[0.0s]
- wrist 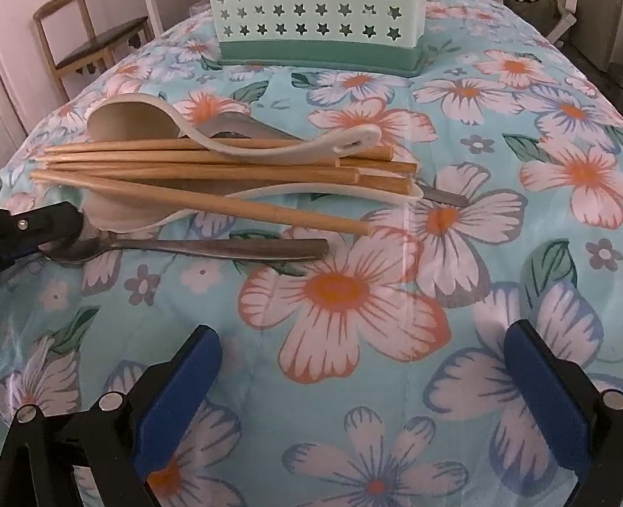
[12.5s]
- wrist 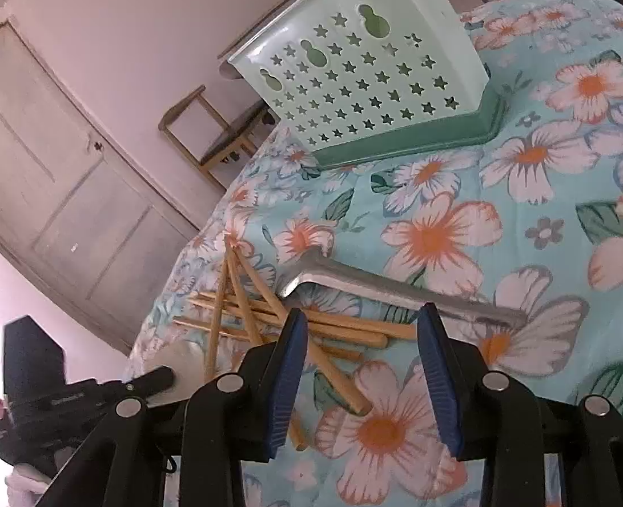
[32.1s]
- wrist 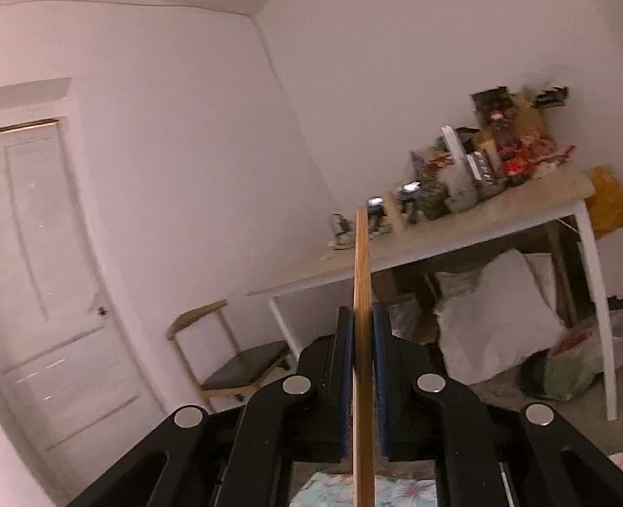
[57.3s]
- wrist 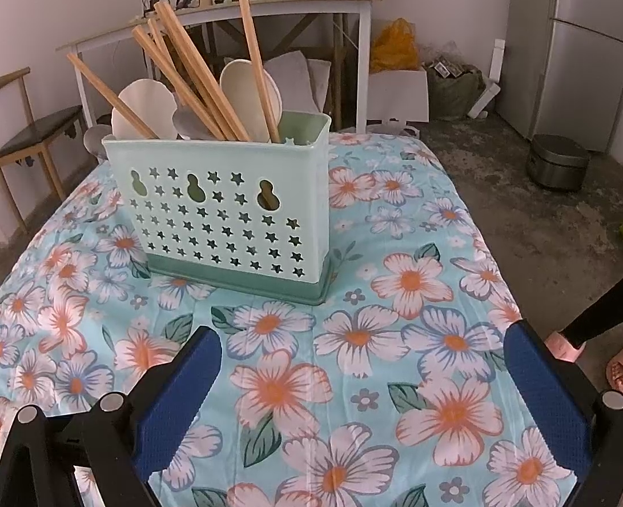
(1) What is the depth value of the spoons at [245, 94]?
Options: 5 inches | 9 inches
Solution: 9 inches
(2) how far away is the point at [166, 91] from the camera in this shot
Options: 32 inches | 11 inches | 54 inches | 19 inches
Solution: 11 inches
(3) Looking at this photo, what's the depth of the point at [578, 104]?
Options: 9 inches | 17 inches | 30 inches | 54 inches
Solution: 54 inches
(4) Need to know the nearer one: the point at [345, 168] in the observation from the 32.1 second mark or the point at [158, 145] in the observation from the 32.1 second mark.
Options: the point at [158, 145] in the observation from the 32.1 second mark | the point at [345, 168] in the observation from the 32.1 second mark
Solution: the point at [158, 145] in the observation from the 32.1 second mark
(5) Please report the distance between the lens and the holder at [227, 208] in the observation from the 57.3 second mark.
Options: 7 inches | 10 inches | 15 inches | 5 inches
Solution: 10 inches
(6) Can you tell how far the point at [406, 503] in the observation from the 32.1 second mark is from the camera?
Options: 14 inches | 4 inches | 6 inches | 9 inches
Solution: 14 inches
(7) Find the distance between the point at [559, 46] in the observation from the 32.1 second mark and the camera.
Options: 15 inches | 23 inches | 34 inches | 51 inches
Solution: 51 inches
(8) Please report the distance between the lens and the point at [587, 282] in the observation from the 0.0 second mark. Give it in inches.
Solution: 4 inches.
